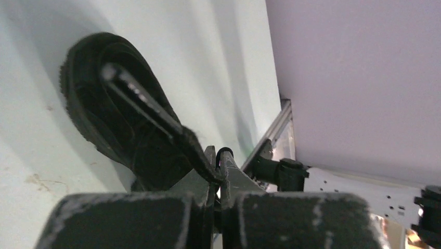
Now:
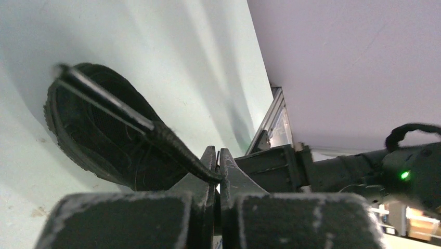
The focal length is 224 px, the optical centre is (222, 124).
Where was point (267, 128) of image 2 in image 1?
[271, 137]
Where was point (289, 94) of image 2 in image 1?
[297, 107]
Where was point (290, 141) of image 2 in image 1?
[293, 156]
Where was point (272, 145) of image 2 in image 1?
[274, 156]
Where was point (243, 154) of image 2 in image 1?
[244, 159]
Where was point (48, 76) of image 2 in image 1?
[68, 41]
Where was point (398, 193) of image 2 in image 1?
moved
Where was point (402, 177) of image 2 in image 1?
moved
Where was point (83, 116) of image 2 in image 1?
[96, 82]
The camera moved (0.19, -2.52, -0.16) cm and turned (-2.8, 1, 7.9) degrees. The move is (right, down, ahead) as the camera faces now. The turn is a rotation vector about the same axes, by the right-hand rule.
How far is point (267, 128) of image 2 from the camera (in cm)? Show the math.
Same point in image 1: (271, 137)
Lens distortion: small
With the camera's turn undone = (271, 137) rotated by (2.8, -1, -7.9) degrees = (267, 119)
Shift in y = 119 - 128 = -9 px, too small to triangulate
Depth ≈ 69.9 cm
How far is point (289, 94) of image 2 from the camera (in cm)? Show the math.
Same point in image 1: (297, 107)
Lens distortion: small
With the camera's turn undone = (297, 107) rotated by (2.8, -1, -7.9) degrees = (289, 86)
Shift in y = 86 - 94 = -8 px, too small to triangulate
Depth ≈ 80.1 cm
